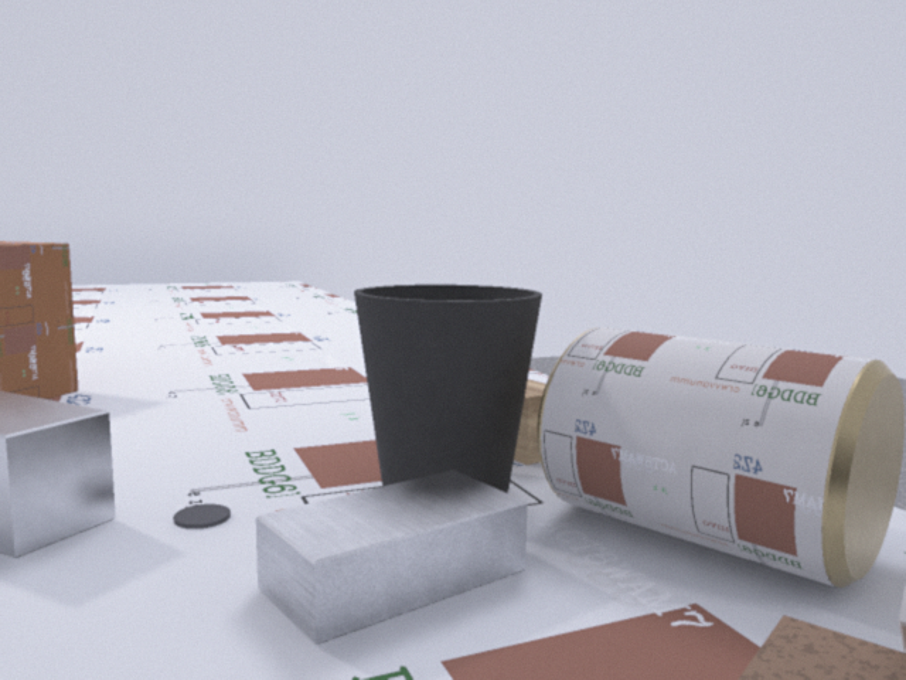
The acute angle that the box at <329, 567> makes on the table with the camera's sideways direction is 37°.
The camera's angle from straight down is 81°.
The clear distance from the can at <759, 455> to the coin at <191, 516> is 123 mm.
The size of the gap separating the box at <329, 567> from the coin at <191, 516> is 56 mm.
